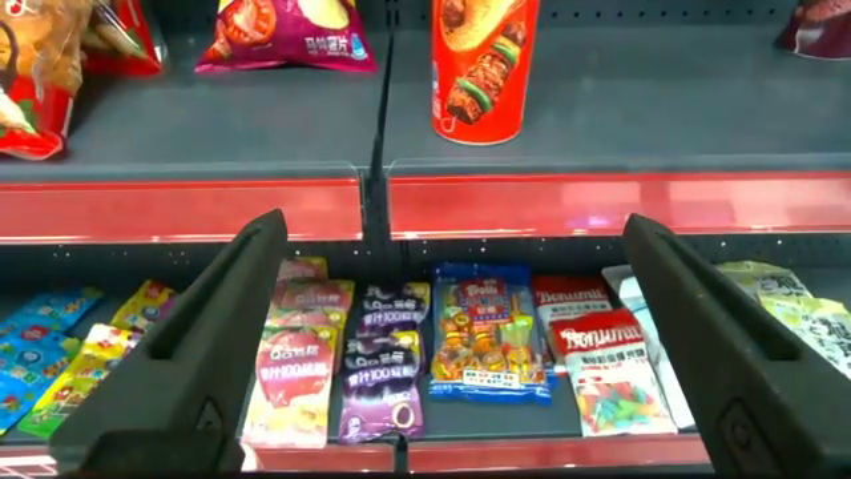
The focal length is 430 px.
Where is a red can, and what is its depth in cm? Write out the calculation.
Pixel: (482, 67)
Edges: (435, 72), (528, 72)
Size in the image = 528 − 435 = 93 px
Physical size ≈ 5.8 cm
Distance = focal length × physical size ÷ size in the image = 430 × 5.8 ÷ 93 = 26.8 cm
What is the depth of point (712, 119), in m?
0.30
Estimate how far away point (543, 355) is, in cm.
62.9
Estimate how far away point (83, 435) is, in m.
0.06
